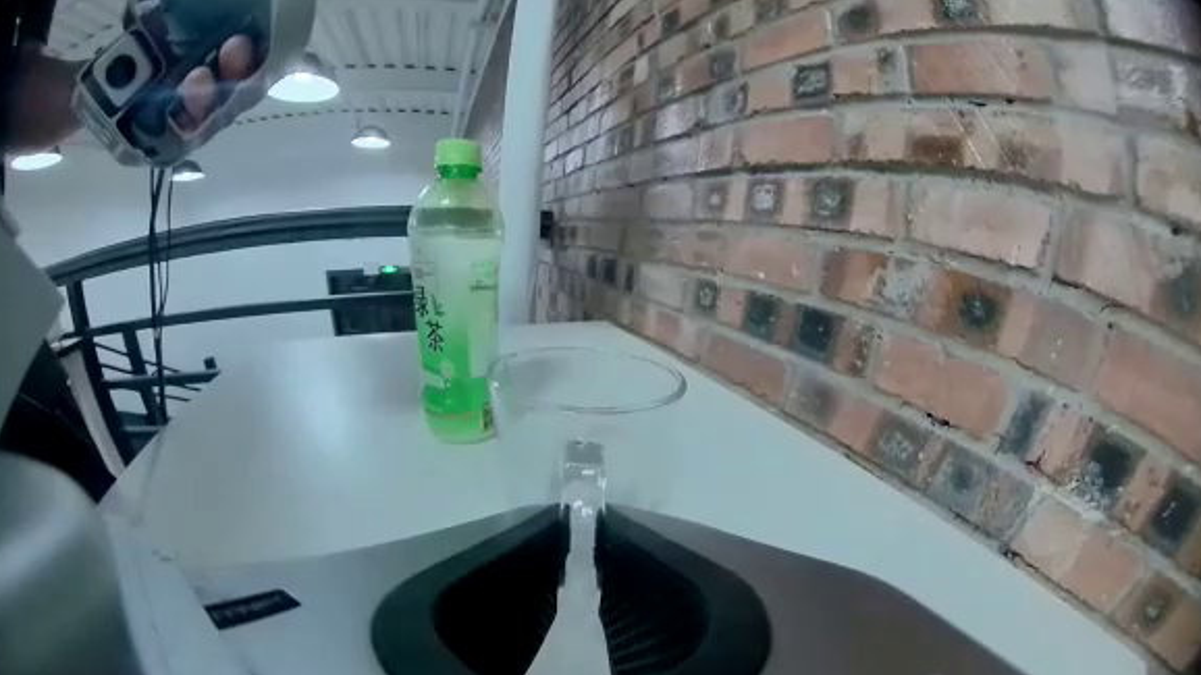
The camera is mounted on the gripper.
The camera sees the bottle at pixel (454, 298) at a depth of 20.8 centimetres.
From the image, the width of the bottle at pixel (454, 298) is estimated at 6.0 centimetres.
